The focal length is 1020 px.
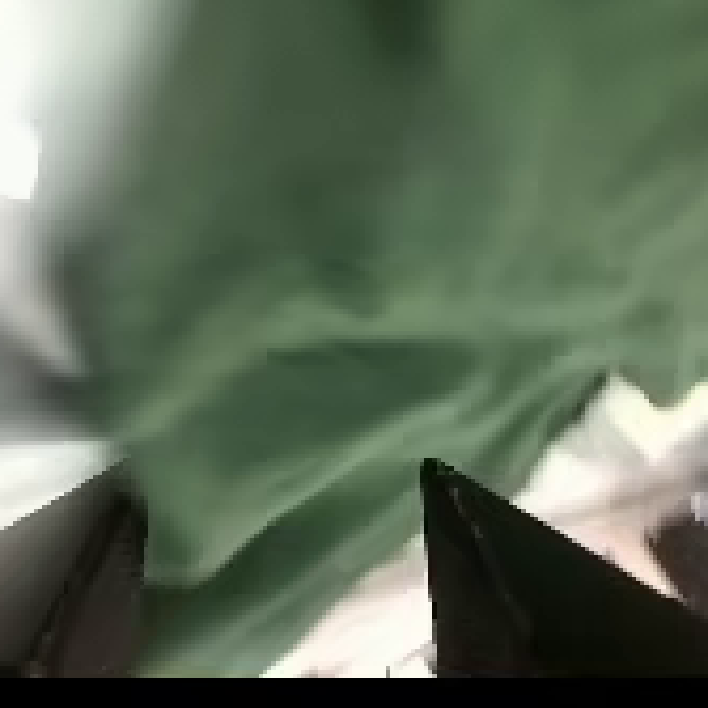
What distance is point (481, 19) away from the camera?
0.459ft

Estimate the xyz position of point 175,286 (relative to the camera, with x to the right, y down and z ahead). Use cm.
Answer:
(-2.6, -1.0, 14.6)

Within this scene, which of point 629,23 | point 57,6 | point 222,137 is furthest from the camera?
point 629,23

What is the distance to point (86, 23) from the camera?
0.332 feet

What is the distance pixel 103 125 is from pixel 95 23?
14mm

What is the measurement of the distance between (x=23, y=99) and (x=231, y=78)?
26mm

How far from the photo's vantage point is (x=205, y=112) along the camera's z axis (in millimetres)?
122

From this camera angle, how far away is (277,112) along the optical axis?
13.0cm

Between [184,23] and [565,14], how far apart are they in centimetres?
6.8

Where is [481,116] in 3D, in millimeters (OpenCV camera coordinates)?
(20, -37, 161)

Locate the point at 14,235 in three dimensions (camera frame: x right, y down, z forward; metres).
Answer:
(-0.040, -0.014, 0.120)

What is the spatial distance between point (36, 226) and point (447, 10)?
60 mm

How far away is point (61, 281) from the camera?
132mm

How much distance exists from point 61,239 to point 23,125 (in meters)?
0.02

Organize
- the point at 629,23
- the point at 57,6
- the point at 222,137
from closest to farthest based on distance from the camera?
the point at 57,6
the point at 222,137
the point at 629,23

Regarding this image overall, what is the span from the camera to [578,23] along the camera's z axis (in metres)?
0.16

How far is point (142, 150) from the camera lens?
0.12m

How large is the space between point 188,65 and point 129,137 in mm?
11

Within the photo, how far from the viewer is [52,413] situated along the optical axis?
15.6 cm

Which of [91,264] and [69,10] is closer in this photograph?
[69,10]

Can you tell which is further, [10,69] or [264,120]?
[264,120]

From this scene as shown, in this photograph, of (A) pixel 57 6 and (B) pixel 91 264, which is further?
(B) pixel 91 264

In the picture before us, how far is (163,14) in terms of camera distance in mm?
106
